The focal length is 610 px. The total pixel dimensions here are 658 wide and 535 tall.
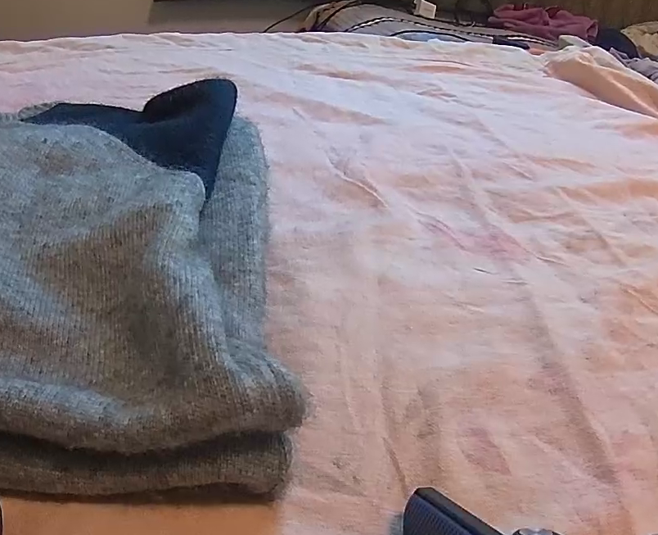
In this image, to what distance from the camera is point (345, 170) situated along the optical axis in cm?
32.8

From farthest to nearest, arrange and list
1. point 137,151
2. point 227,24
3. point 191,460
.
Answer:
1. point 227,24
2. point 137,151
3. point 191,460

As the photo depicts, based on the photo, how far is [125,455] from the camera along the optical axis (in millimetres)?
131

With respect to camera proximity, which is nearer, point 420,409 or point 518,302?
point 420,409

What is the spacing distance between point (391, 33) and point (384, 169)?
81.9cm

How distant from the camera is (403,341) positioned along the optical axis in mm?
201

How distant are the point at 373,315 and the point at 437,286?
35 millimetres

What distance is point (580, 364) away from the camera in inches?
7.70

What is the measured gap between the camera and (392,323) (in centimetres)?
20.9

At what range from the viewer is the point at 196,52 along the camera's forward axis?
600mm

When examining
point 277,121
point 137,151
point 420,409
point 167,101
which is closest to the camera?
point 420,409

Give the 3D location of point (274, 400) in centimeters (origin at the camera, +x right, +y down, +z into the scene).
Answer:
(-1.2, 2.9, 13.1)

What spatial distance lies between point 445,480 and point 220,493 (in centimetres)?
5.9

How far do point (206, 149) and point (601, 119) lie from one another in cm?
40.6

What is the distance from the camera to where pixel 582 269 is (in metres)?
0.257

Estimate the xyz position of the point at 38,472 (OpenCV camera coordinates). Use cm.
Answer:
(-6.9, 4.9, 12.9)

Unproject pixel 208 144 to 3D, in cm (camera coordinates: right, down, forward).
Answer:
(-4.9, -5.2, 24.9)

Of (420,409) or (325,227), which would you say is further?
(325,227)

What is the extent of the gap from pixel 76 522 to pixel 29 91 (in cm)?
46.2

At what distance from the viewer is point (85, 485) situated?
13.0 cm

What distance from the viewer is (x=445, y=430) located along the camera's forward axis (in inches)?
6.60

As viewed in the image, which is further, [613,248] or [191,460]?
[613,248]

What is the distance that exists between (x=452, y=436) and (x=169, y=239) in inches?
3.82
